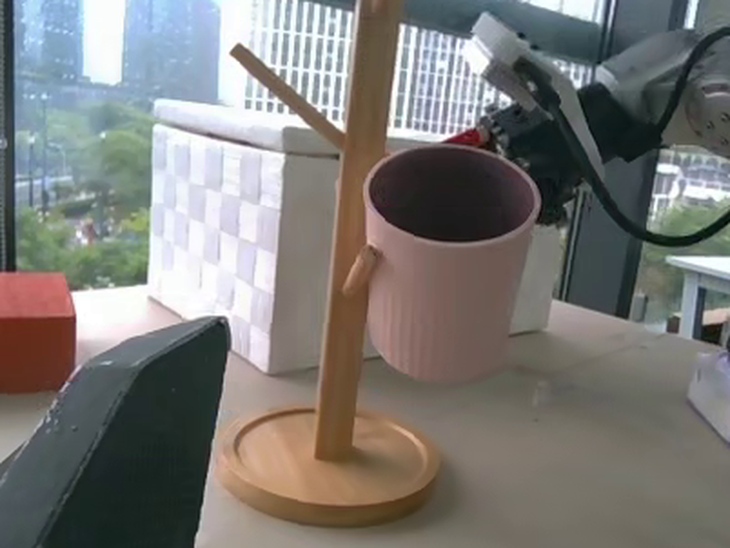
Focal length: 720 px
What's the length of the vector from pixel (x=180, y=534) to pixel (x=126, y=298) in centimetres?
65 cm.
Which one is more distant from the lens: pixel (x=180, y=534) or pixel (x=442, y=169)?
Pixel (x=442, y=169).
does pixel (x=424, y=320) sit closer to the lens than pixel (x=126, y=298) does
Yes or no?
Yes.
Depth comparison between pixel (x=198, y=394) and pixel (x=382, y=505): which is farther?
Pixel (x=382, y=505).
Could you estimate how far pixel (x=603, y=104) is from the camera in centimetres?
41 cm.
